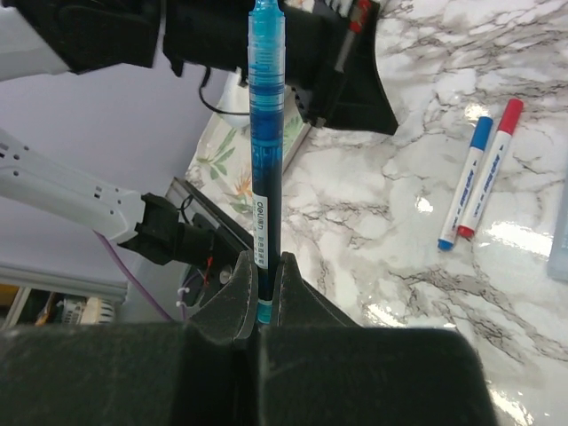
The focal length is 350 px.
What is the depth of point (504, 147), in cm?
28.9
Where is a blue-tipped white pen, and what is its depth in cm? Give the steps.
Pixel: (477, 144)
Edges: (443, 250), (487, 117)
Size in the image = √((487 − 443)² + (250 − 117)²) = 140 px
Actual size ≈ 12.4 cm
Depth = focal length × actual size / size in the image = 350 × 12.4 / 140 = 31.0 cm
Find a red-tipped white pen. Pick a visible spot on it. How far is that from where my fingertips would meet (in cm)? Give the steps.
Where the fingertips would meet: pixel (272, 261), depth ≈ 14.9 cm
Red-tipped white pen: pixel (482, 190), depth ≈ 28.9 cm
Ahead = object depth − fingertip depth = 28.9 − 14.9 = 14.0 cm
Right of the fingertips ≈ 17.0 cm
Down from the fingertips ≈ -4.0 cm
Distance = √(ahead² + right² + down²) = √(14.0² + 17.0² + (-4.0)²) = 22.4 cm
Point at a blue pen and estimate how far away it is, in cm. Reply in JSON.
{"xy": [267, 44], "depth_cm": 8.6}
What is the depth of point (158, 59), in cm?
70.6
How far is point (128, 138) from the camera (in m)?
0.732
